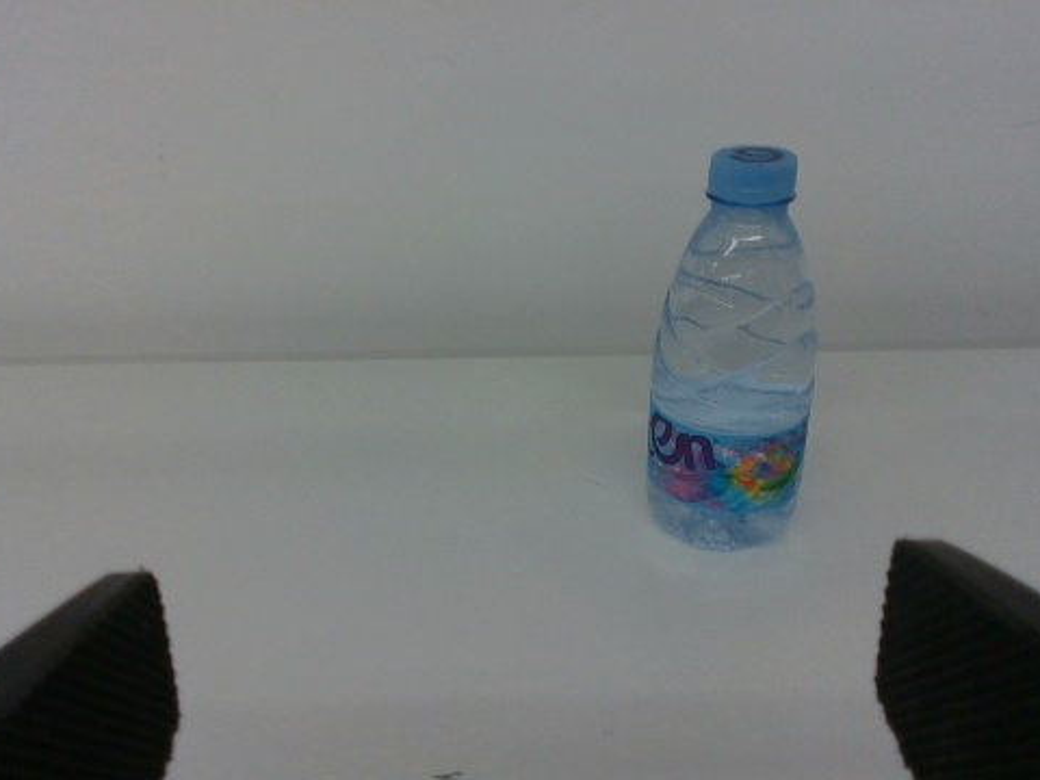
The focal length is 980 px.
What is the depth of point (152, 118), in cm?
59.1
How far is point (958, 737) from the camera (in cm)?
9.7
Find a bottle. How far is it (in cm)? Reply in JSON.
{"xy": [733, 356], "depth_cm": 37.3}
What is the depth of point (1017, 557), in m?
0.420
